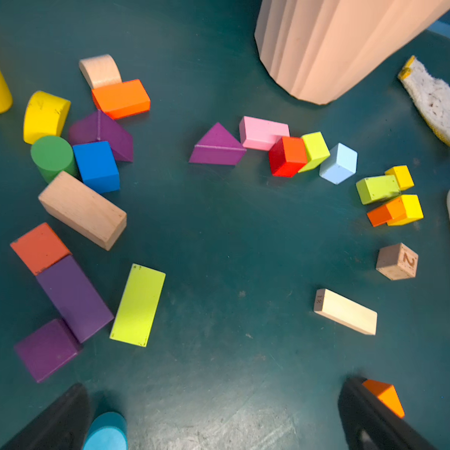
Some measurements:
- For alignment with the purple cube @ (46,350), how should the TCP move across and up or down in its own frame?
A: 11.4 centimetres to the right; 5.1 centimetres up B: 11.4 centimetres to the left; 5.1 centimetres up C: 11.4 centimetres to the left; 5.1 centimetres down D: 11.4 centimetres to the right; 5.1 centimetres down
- C
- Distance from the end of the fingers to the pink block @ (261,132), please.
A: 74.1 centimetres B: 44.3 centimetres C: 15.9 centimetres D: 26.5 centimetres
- D
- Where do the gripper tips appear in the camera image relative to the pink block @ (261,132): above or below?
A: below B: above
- A
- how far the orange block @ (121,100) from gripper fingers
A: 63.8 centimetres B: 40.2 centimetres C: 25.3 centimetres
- C
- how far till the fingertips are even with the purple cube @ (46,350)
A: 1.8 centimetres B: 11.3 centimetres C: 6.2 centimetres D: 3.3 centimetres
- C
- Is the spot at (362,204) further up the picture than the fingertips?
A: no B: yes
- B
